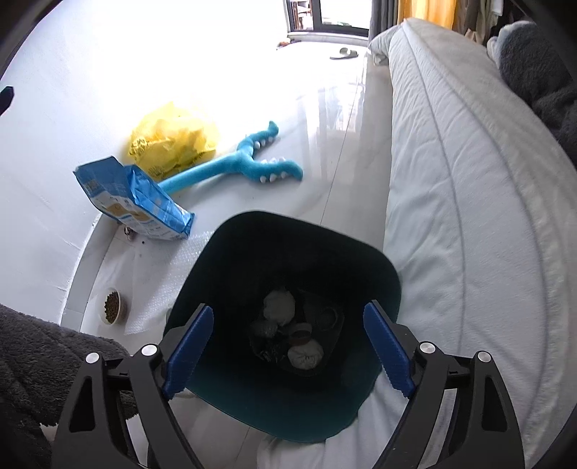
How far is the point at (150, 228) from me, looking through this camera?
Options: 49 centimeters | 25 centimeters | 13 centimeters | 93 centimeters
49 centimeters
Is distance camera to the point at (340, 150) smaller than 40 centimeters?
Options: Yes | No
No
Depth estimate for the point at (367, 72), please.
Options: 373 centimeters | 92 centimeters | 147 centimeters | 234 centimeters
92 centimeters
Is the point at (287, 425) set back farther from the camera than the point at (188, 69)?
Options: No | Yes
No
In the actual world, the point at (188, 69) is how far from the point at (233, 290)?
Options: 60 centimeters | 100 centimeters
100 centimeters
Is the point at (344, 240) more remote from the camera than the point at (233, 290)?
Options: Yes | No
No
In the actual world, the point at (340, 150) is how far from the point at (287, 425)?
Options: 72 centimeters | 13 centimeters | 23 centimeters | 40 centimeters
72 centimeters
